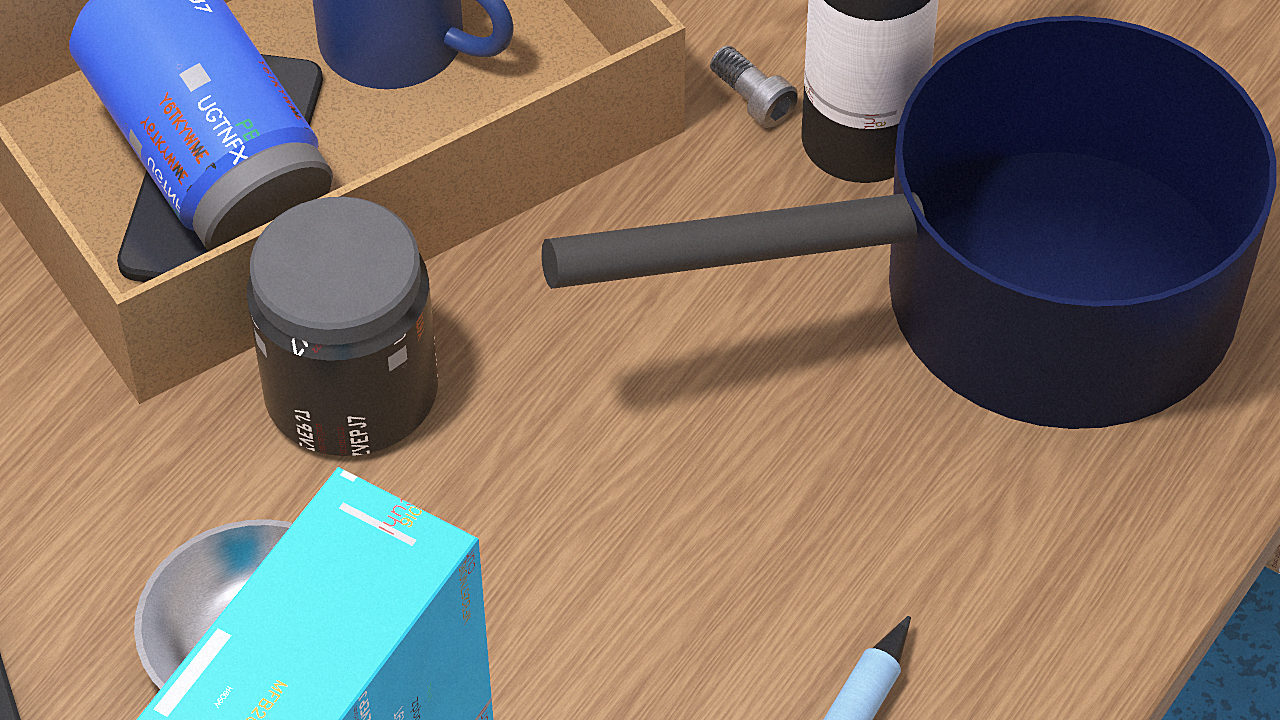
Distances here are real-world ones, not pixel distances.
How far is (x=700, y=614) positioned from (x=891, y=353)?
0.168 meters

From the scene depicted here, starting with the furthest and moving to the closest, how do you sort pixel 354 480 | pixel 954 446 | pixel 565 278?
pixel 954 446 > pixel 565 278 > pixel 354 480

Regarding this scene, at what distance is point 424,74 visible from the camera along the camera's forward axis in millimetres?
1580

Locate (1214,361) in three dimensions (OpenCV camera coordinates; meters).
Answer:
(0.263, 0.001, 1.470)

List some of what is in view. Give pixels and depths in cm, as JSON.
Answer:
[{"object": "jar", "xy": [342, 326], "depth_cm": 137.6}]

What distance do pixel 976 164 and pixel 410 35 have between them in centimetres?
28.1

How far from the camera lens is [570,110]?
4.929 ft

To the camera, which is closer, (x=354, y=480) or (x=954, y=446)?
(x=354, y=480)

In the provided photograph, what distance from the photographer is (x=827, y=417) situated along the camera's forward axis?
146.6cm

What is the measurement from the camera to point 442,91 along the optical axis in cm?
158.1

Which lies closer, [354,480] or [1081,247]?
[354,480]

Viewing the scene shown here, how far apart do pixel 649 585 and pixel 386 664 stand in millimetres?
400

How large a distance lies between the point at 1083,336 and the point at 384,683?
0.480m

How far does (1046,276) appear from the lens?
1509 mm

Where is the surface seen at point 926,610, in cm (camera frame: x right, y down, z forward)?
(12.5, 11.0, 140.3)

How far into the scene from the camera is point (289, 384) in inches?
55.64

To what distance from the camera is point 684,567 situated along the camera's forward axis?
141.7cm

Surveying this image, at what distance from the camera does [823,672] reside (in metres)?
1.385
